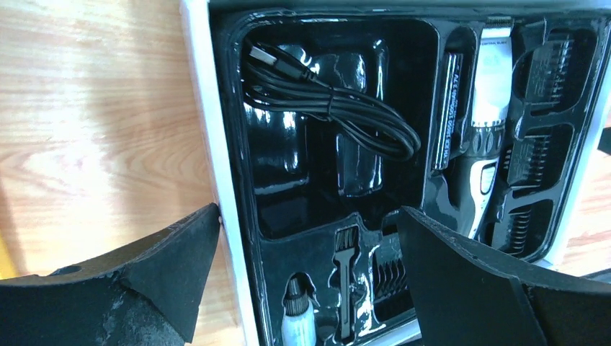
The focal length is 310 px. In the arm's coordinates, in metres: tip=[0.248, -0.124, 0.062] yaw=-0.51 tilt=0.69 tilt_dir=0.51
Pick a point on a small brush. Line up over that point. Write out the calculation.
Small brush: pixel (346, 237)
Going straight down, the gripper lands at: (300, 204)
Offset right in the image ≈ 0.024 m
Offset up in the image ≈ -0.021 m
Image right, in the arm's axes = (cos(yaw), sin(yaw)) = (cos(-0.51), sin(-0.51)) = (0.873, -0.488)
Image up, in the arm's axes = (-sin(yaw), cos(yaw)) = (0.488, 0.873)
Move = offset right * image right + offset up * image up = 0.024 * (0.873, -0.488) + (-0.021) * (0.488, 0.873) = (0.011, -0.030) m
Goal = tip + move = (0.248, -0.124) + (0.011, -0.030) = (0.259, -0.154) m
Length of the move = sqrt(0.011^2 + (-0.030)^2) = 0.032 m
Lined up already (within 0.02 m)? 0.032 >= 0.02, so no
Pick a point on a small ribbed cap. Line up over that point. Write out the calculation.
Small ribbed cap: pixel (295, 298)
Going straight down, the gripper lands at: (300, 204)
Offset right in the image ≈ -0.006 m
Offset up in the image ≈ -0.048 m
Image right, in the arm's axes = (cos(yaw), sin(yaw)) = (cos(-0.51), sin(-0.51)) = (0.873, -0.488)
Image up, in the arm's axes = (-sin(yaw), cos(yaw)) = (0.488, 0.873)
Move = offset right * image right + offset up * image up = -0.006 * (0.873, -0.488) + (-0.048) * (0.488, 0.873) = (-0.029, -0.039) m
Goal = tip + move = (0.248, -0.124) + (-0.029, -0.039) = (0.219, -0.163) m
Length of the move = sqrt((-0.029)^2 + (-0.039)^2) = 0.049 m
Lined up already (within 0.02 m)? 0.049 >= 0.02, so no
